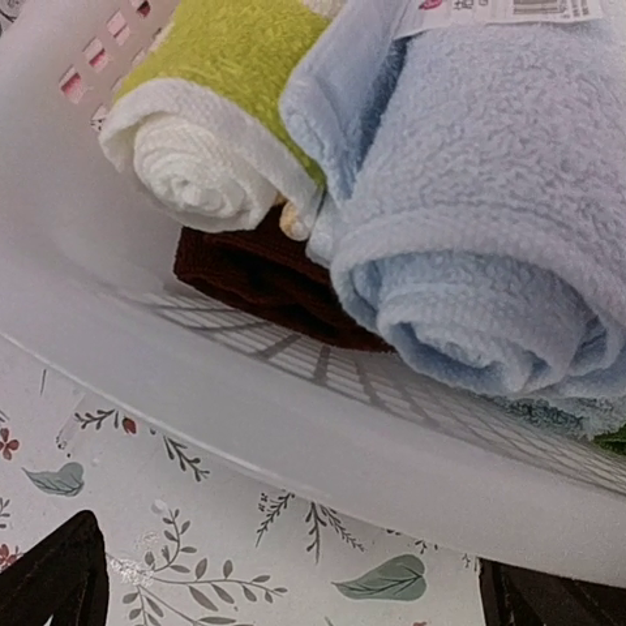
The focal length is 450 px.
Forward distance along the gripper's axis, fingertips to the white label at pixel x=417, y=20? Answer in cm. 4.1
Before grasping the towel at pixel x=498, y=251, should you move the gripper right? yes
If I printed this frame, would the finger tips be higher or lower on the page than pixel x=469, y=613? higher
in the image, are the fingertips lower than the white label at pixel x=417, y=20 yes
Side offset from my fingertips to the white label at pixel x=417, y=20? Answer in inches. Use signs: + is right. 1.1
